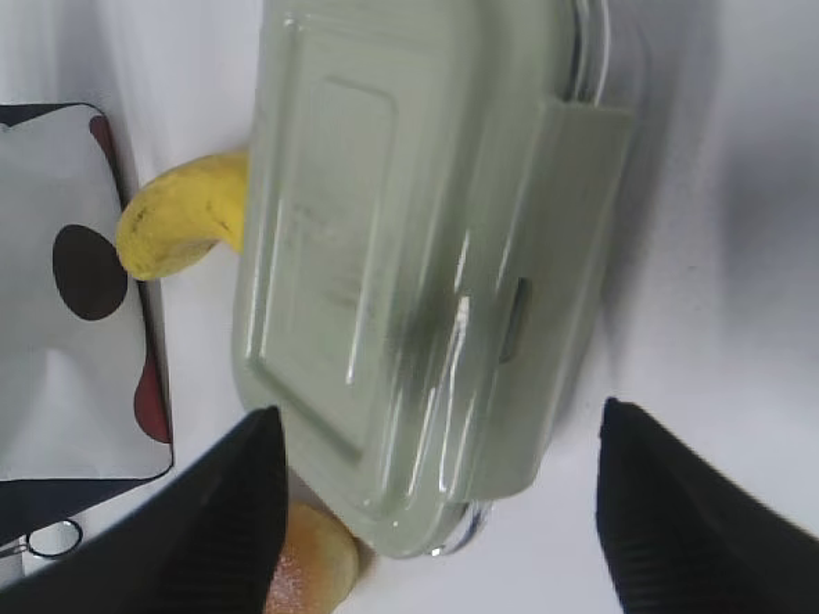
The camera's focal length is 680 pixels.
Operator: How far is the bread from me, looking through this camera? I need it in centimeters. No need to be exact.
Robot: 25cm
Operator: Advance the TCP 30cm along its approach direction: would it remain short of the yellow banana? Reply YES or NO.
Robot: NO
Operator: In this wrist-cam shot, is the yellow banana on the left or the right side of the fingers?
Robot: left
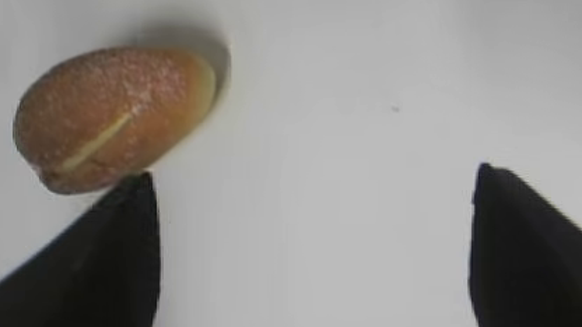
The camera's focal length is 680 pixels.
Operator: How far is the bread from me, looking through this camera? I need it in centimeters. No need to be exact.
Robot: 30cm
Operator: In this wrist-cam shot, is the bread on the left or the right side of the fingers?
Robot: left
